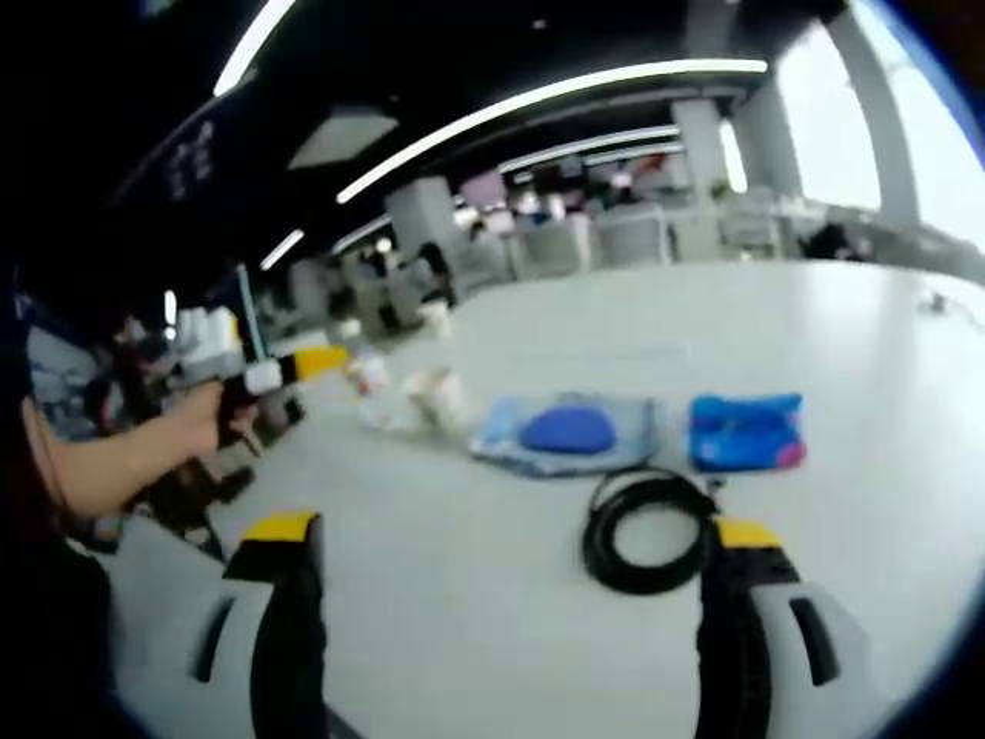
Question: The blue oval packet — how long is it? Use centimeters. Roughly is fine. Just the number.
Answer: 10

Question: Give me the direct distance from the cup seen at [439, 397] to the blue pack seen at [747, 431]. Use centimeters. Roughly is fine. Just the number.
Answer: 35

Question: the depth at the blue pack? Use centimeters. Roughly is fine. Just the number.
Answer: 25

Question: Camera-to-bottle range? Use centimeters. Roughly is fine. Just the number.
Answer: 46

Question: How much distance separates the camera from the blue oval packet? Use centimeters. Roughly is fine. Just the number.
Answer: 35

